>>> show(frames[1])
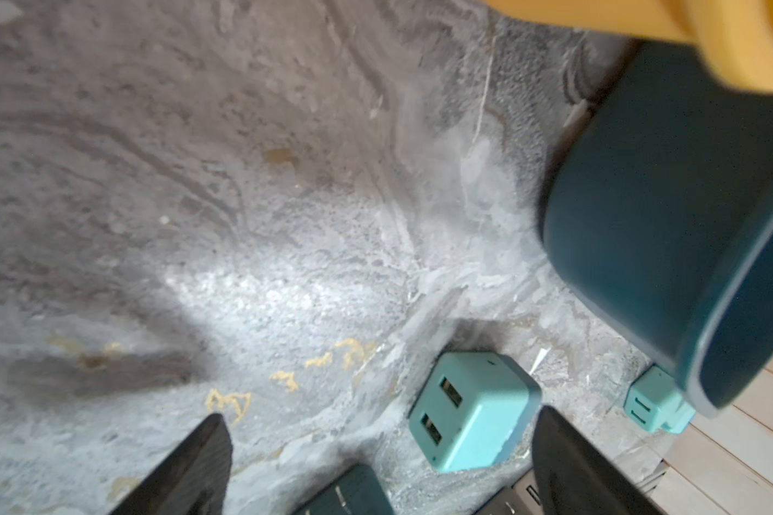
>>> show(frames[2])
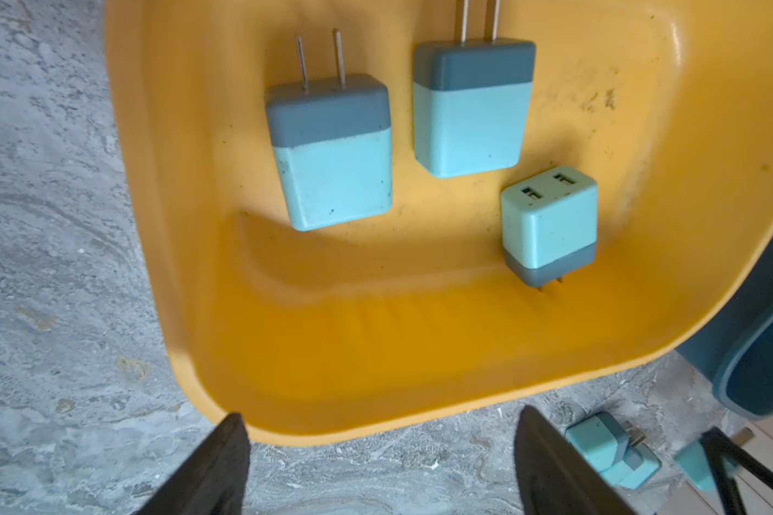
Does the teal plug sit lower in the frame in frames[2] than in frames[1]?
no

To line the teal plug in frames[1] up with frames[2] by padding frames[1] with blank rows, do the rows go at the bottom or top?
bottom

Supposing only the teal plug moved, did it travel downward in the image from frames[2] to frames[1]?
yes

